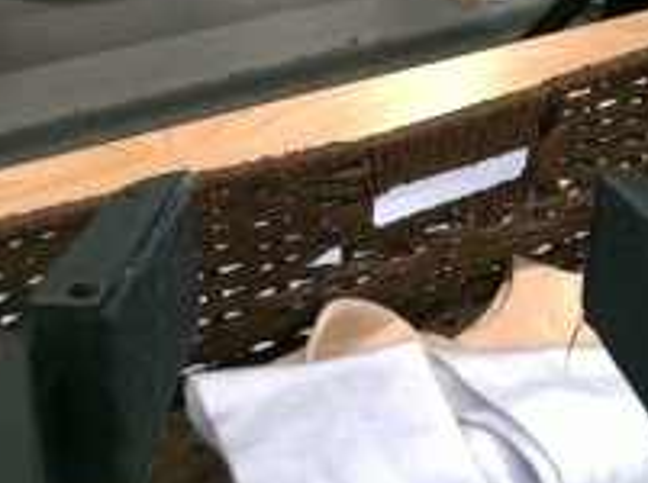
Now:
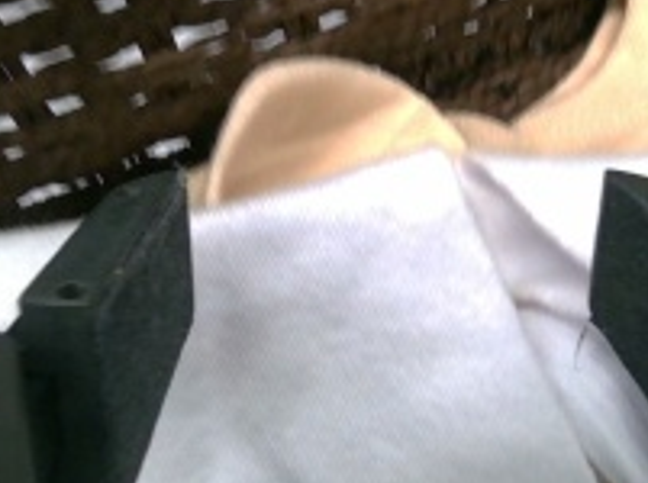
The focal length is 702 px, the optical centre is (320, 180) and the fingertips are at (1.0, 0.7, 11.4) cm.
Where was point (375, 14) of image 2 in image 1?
[383, 277]
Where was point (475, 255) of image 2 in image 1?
[436, 393]
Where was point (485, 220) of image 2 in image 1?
[440, 380]
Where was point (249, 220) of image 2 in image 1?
[330, 367]
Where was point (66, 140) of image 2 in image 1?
[228, 332]
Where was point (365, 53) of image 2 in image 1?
[377, 297]
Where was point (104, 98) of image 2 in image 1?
[252, 312]
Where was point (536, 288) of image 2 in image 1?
[466, 412]
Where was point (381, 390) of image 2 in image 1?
[392, 452]
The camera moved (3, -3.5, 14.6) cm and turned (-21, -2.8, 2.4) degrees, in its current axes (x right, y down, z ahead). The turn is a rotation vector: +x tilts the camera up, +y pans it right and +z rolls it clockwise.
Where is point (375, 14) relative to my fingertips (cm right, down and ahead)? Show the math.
Match in image 1: (383, 277)
Lens distortion: small
Corrected for the turn = (383, 277) rotated by (21, 2.8, -2.4) degrees = (418, 12)
Shift in x = 418 − 375 = 43 px
Pixels from centre = 418 − 320 = 98 px
Depth = (focal length × move right − pixels from centre × move ahead) / shift = (702 × 3 − 98 × 14.6) / 43 = (2106 − 1430.8) / 43 = 675.2 / 43 = 15.7 cm
Right of the camera = (x − centre x) × depth / focal length = (375 − 320) × 15.7 / 702 = 1.2 cm
Down from the camera = (y − centre y) × depth / focal length = (14 − 180) × 15.7 / 702 = -3.7 cm
From the fingertips = (right, down, depth) − fingertips = (1.2, -3.7, 15.7) − (1.0, 0.7, 11.4) = (0.2, -4.4, 4.3) cm
Between the fingers? no
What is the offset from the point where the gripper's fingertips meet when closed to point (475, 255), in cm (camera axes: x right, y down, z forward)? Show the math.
Match in image 1: (436, 393)
Lens distortion: small
Corrected for the turn = (436, 393) rotated by (21, 2.8, -2.4) degrees = (470, 125)
Shift in y = 125 − 255 = -130 px
Pixels from centre = 125 − 180 = -55 px
Depth = (focal length × move down − pixels from centre × move ahead) / shift = (702 × (-3.5) − (-55) × 14.6) / (-130) = (-2457 − (-803)) / (-130) = -1654 / (-130) = 12.7 cm
Right of the camera = (x − centre x) × depth / focal length = (475 − 320) × 12.7 / 702 = 2.8 cm
Down from the camera = (y − centre y) × depth / focal length = (255 − 180) × 12.7 / 702 = 1.4 cm
From the fingertips = (right, down, depth) − fingertips = (2.8, 1.4, 12.7) − (1.0, 0.7, 11.4) = (1.8, 0.7, 1.3) cm
Between the fingers? maybe
